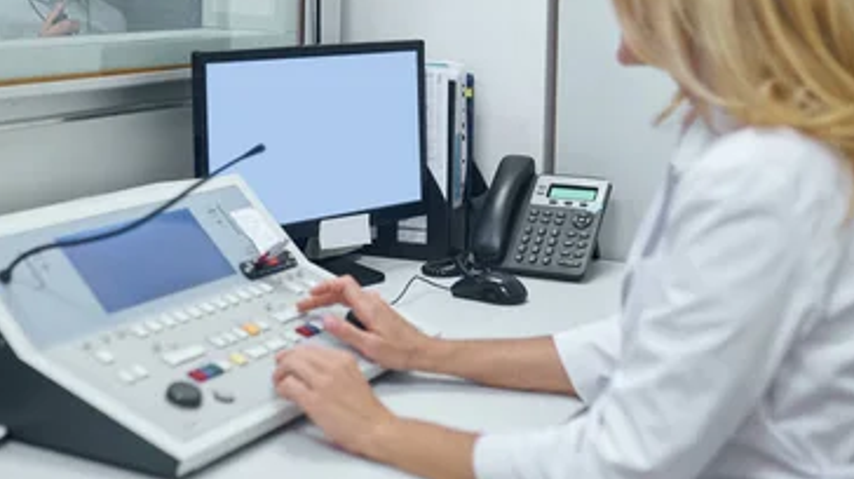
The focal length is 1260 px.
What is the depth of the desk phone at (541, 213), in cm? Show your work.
Edges: (481, 204), (598, 239)
Actual size across the view ≈ 20.2 cm
Size in pixels = √((598 − 481)² + (239 − 204)²) = 122 px
Depth = focal length × actual size ÷ size in pixels = 1260 × 20.2 ÷ 122 = 208.6 cm
